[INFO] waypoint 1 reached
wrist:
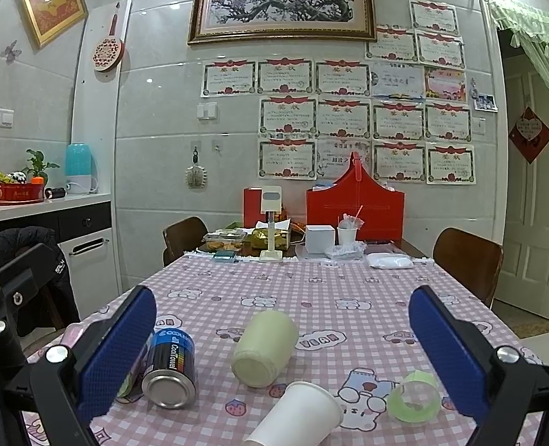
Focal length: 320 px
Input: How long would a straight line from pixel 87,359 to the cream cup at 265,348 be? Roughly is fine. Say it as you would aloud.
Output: thirty-four centimetres
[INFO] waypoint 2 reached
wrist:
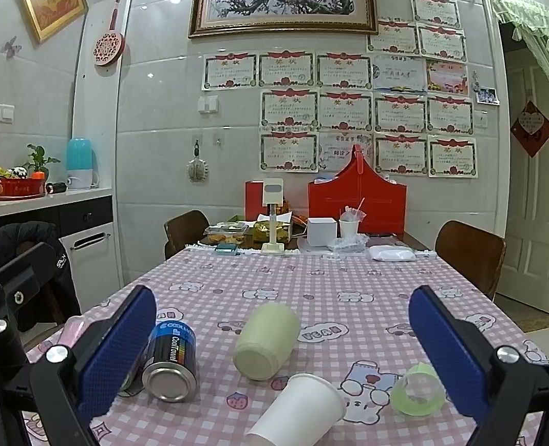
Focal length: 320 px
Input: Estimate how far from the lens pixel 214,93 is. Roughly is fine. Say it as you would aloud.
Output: one hundred forty-eight centimetres
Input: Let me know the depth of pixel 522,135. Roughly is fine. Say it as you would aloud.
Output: one hundred eighty-one centimetres
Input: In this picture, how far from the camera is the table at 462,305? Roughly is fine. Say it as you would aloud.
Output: fifty-seven centimetres
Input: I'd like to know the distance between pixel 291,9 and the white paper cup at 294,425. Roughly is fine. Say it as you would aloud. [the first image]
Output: one hundred sixty-nine centimetres
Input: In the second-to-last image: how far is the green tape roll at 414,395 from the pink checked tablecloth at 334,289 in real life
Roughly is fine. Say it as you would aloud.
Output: forty-three centimetres
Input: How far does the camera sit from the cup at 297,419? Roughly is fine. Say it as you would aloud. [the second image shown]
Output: twenty-five centimetres
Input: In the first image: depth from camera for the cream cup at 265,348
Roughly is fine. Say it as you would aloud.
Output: thirty-nine centimetres
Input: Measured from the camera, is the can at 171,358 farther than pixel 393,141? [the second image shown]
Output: no
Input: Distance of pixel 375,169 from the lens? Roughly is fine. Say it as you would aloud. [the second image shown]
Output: one hundred forty-four centimetres
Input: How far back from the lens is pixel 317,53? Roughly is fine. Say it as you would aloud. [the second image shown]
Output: one hundred thirty-eight centimetres
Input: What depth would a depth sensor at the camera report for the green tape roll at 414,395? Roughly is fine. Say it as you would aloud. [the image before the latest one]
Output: thirty-four centimetres
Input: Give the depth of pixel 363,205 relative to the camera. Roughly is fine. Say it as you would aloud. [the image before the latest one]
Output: one hundred twenty-seven centimetres
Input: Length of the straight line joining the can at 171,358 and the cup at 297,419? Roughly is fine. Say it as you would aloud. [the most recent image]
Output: sixteen centimetres
